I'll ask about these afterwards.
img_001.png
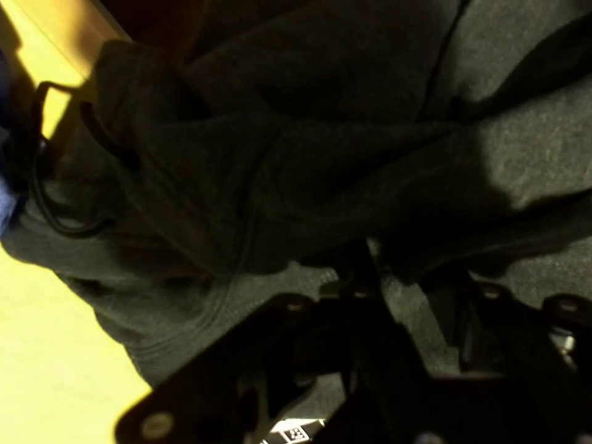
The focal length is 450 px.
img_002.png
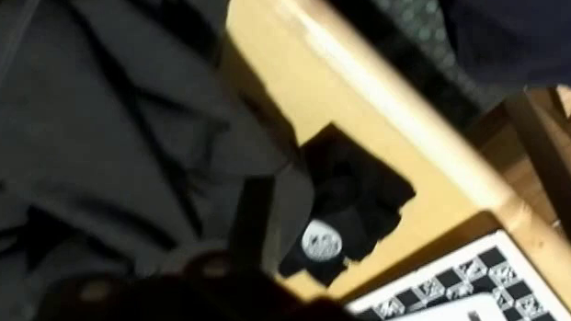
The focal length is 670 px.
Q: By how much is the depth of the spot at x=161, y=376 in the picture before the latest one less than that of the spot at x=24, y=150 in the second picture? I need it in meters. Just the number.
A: 0.114
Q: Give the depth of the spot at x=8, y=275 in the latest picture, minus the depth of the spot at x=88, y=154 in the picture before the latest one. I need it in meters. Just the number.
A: 0.238
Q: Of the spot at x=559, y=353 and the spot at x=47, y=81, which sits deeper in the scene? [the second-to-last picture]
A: spot at x=47, y=81
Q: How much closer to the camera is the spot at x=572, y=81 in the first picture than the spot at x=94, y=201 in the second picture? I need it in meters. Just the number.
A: 0.227
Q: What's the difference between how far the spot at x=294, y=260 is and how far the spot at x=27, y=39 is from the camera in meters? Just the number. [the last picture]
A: 0.212
